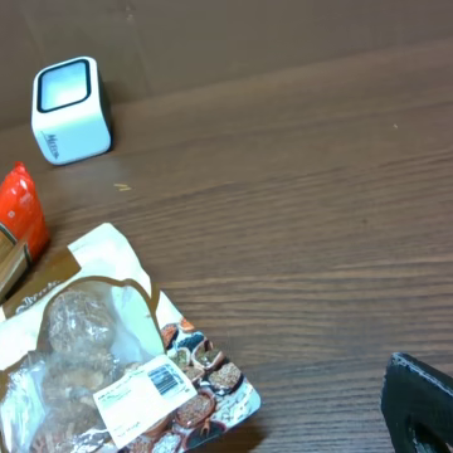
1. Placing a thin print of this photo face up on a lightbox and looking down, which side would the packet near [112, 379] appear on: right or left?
left
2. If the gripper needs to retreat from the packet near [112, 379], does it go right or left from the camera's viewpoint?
right
